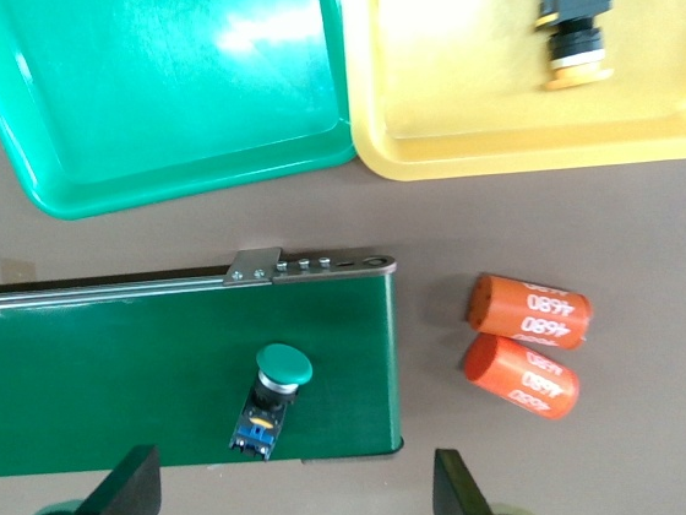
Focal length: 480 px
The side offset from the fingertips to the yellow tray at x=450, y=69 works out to 3.6 in right.
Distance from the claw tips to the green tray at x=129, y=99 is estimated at 11.5 in.
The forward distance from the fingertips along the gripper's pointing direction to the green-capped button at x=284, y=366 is 6.5 in.
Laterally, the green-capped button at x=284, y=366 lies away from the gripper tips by 0.8 in left.
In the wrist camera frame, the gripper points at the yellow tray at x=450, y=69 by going up.
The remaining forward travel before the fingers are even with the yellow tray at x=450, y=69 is 7.1 in.
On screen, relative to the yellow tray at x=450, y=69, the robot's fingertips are lower.
